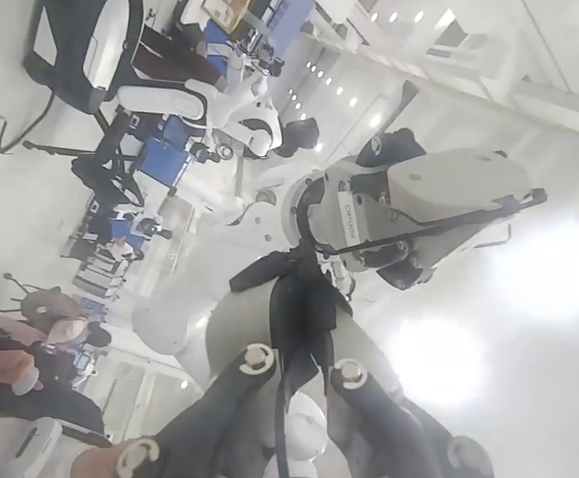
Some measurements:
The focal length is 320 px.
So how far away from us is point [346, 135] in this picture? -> about 706 centimetres
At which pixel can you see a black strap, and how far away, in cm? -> [461, 220], 12 centimetres
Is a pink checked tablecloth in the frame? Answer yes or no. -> no
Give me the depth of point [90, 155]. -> about 266 centimetres
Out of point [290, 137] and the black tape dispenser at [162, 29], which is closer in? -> This photo doesn't show any black tape dispenser.
